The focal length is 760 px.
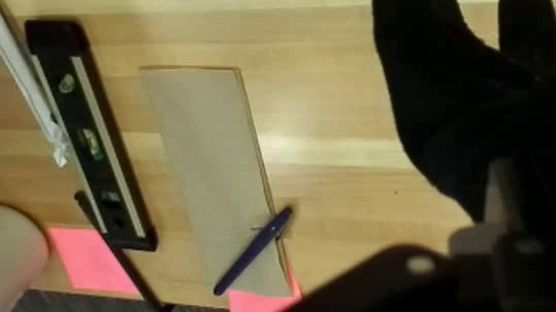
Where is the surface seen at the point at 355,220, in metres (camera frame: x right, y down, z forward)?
(0.062, 0.052, 0.601)

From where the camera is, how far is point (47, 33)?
58.9 cm

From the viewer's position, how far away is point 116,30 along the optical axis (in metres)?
0.577

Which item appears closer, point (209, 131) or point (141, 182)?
point (209, 131)

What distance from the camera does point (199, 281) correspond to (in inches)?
28.35

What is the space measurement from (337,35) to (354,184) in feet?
0.419

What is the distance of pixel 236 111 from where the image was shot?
0.577m

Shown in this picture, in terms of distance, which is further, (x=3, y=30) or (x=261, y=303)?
(x=261, y=303)

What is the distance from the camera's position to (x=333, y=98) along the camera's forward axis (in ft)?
1.771

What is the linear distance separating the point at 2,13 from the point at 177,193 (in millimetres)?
192

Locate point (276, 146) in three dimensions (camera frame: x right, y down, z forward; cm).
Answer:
(0.0, -0.7, 58.6)

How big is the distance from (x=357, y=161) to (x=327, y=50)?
0.093 metres

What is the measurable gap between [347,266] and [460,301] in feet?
1.721

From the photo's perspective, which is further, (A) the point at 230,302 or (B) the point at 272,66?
(A) the point at 230,302

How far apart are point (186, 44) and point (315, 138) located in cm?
11.5

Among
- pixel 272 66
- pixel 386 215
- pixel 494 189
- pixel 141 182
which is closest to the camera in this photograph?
pixel 494 189

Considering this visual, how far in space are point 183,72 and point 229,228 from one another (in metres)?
0.152

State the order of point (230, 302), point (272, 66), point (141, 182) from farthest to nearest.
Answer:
point (230, 302), point (141, 182), point (272, 66)

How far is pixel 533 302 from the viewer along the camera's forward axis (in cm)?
10.0

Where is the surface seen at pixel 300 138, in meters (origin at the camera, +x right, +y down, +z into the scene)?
(0.018, -0.013, 0.573)

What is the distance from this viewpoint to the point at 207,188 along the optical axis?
640 millimetres

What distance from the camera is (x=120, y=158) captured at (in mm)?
643

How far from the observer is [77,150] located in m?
0.642
